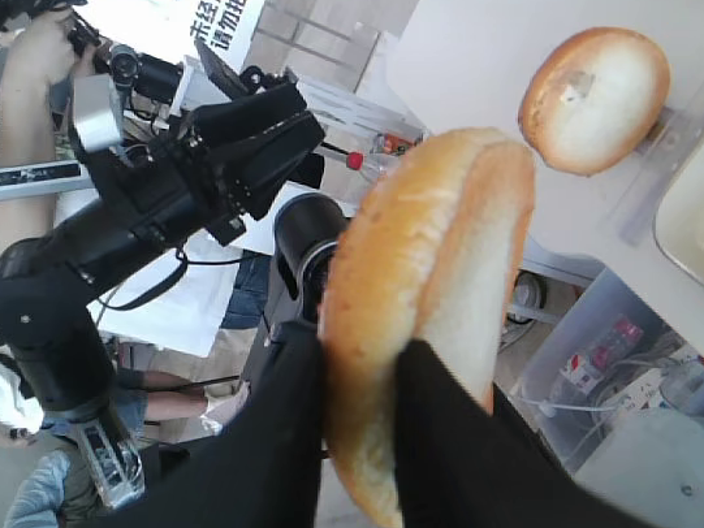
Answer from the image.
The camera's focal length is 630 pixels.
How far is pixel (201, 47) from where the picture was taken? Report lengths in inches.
49.1 in.
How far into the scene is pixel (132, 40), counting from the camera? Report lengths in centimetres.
264.7 cm.
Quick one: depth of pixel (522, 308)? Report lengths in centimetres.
156.5 cm.
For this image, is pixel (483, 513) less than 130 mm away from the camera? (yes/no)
Yes.
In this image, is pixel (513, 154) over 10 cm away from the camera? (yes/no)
Yes.
